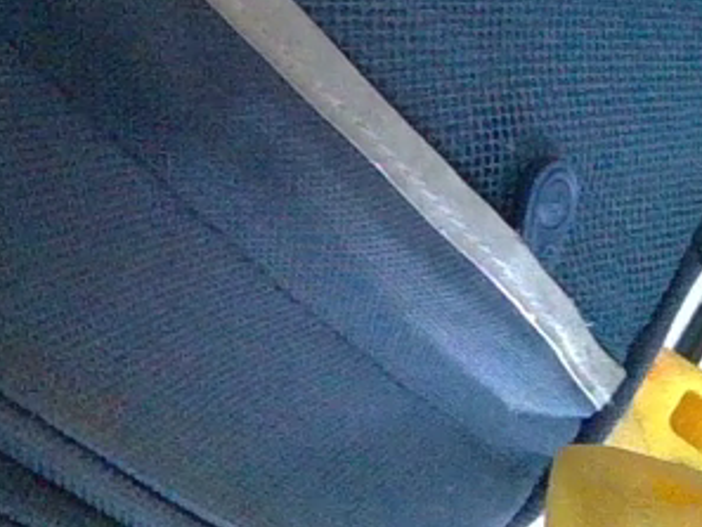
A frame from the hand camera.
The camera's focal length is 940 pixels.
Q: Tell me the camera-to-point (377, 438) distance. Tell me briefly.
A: 14.4 cm, roughly.
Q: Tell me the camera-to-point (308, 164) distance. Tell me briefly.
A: 12.0 cm, roughly.
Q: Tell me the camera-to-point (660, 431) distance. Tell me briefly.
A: 22.1 cm, roughly.
